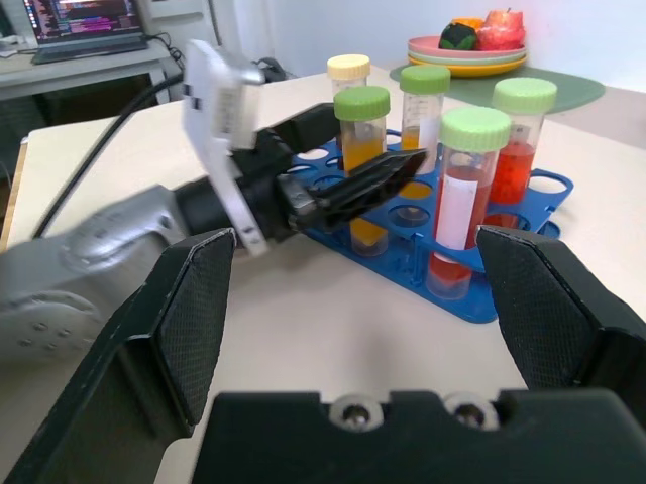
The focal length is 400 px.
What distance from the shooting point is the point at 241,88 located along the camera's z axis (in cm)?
17.3

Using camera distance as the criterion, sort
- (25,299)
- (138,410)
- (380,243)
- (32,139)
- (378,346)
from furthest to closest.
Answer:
(32,139)
(380,243)
(378,346)
(25,299)
(138,410)

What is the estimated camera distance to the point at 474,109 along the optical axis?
7.89 inches

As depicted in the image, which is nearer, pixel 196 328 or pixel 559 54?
pixel 196 328

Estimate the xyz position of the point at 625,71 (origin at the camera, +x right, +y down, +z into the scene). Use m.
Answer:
(0.422, -0.235, 0.545)

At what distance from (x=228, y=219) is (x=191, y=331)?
0.484 ft

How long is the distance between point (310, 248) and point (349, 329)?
0.087m

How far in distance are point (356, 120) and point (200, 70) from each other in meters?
0.091

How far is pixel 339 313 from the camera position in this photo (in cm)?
25.1

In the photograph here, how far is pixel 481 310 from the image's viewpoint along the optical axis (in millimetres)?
237

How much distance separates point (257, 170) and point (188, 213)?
0.043 meters

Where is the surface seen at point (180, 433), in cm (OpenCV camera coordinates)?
(-2.5, 3.5, 7.2)

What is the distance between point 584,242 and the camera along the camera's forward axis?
287 mm

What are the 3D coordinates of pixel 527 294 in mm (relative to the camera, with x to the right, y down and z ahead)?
(42, 11, 79)

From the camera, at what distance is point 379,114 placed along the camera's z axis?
0.231m

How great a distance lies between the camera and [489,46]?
63.4cm

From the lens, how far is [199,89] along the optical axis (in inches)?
7.13

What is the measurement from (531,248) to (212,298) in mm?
66

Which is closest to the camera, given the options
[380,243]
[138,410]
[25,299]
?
[138,410]

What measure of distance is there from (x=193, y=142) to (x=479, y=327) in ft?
0.621

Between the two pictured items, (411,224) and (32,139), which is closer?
(411,224)

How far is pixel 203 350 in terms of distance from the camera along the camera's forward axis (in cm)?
7.8

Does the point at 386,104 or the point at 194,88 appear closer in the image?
the point at 194,88
